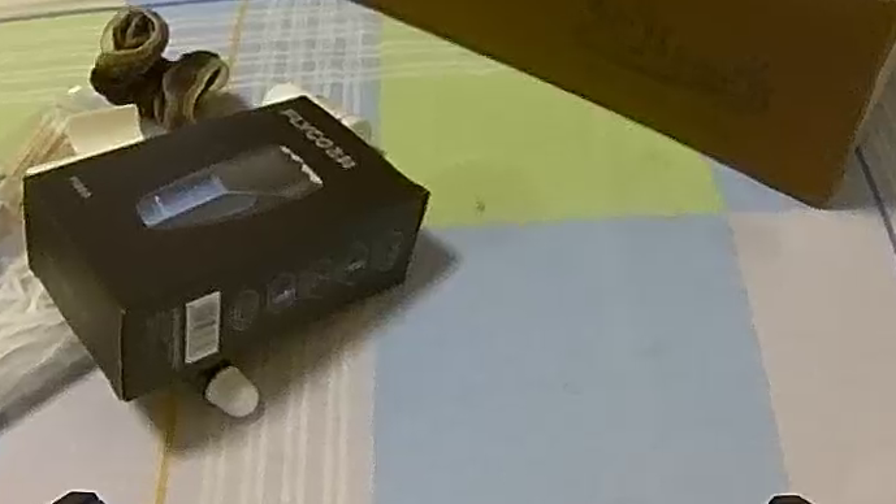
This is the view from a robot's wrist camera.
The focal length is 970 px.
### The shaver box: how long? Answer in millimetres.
Approx. 129 mm

